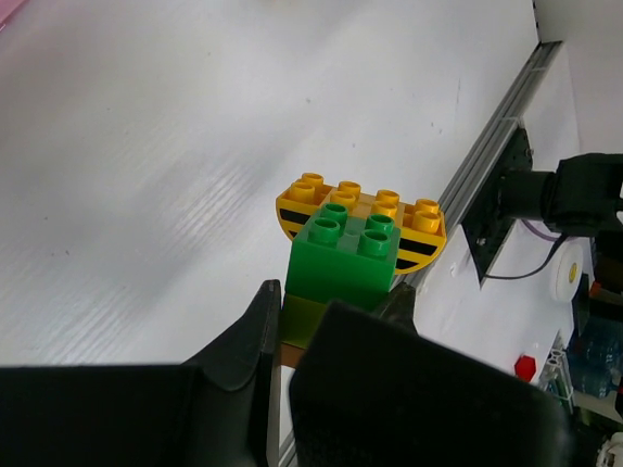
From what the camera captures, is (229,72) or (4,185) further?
(229,72)

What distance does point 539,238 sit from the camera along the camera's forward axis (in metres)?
0.713

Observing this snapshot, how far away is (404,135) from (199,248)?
23.9 centimetres

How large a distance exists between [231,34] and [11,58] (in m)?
0.126

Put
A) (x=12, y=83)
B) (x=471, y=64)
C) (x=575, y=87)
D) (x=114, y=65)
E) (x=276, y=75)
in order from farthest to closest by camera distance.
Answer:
1. (x=575, y=87)
2. (x=471, y=64)
3. (x=276, y=75)
4. (x=114, y=65)
5. (x=12, y=83)

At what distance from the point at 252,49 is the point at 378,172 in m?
0.163

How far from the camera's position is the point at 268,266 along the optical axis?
1.048 feet

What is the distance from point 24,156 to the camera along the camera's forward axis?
20.4cm

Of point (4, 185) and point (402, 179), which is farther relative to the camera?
point (402, 179)

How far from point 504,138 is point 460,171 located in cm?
10.1

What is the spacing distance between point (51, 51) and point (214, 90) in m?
0.091

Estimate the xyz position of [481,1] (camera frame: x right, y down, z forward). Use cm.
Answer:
(19.1, -26.1, 48.5)

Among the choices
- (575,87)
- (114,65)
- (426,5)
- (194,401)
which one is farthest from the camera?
(575,87)

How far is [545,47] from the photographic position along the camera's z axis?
659 mm

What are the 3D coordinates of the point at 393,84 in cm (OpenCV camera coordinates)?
(7.5, -13.7, 39.6)

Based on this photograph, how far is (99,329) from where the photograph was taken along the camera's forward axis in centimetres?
23.8

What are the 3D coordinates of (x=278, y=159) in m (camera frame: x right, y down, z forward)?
(-0.024, -0.054, 0.314)

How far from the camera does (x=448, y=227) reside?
489mm

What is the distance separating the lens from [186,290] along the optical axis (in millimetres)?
274

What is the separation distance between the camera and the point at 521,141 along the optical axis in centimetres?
58.7

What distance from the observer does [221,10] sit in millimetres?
268

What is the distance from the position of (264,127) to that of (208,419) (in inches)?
10.89

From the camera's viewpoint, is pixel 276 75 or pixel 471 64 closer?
pixel 276 75
